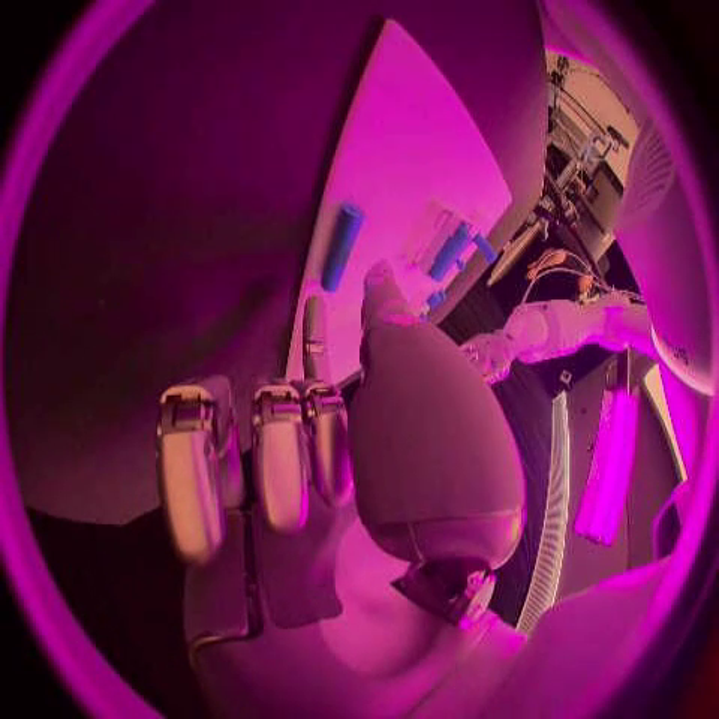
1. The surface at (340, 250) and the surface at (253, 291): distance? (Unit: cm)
About 5.8 cm
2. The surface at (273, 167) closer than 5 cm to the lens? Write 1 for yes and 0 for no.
0
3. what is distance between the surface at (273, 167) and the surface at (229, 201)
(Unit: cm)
About 2.2 cm
